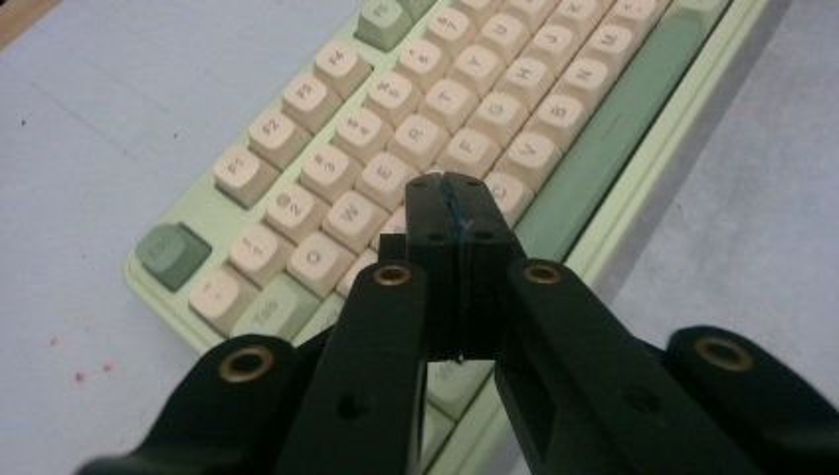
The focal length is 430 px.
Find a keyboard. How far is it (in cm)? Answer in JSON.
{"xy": [535, 94], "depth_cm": 15.6}
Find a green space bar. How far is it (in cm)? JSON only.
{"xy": [551, 224], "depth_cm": 13.5}
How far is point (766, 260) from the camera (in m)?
0.146
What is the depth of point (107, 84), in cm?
24.6
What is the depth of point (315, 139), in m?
0.164
